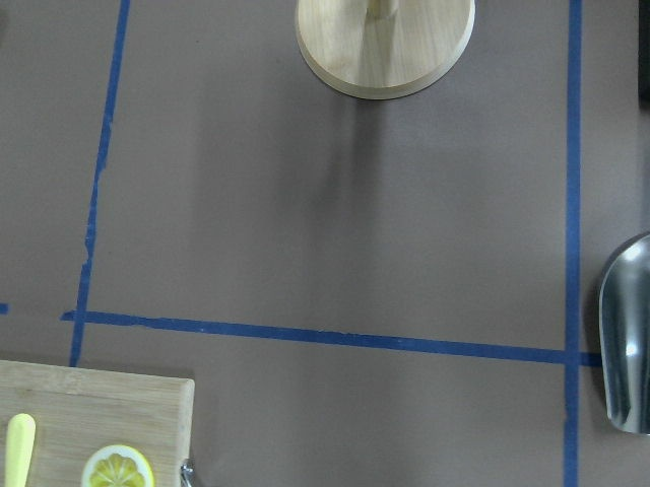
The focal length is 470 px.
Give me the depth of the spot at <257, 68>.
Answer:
41.7 cm, roughly.
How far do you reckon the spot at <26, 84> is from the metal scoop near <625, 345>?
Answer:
55.8 cm or so.
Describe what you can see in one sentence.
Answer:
A grey-brown surface marked with blue tape lines holds a round wooden base with a post at the top, a shiny metal scoop at the right, and a wooden board or tray at the lower left with a lemon-slice design and a yellow-green piece on it.
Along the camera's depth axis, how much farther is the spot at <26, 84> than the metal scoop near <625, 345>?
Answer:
The spot at <26, 84> is farther by 12.4 cm.
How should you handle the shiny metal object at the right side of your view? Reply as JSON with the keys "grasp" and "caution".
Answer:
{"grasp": "Move so the whole object is in view, then grip it by its handle if one is reachable, or otherwise by its rim.", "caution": "The curved metal is smooth and may slip or rock, so close firmly and lift slowly, keeping it level if it holds anything."}
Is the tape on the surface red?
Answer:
No, the tape is blue.
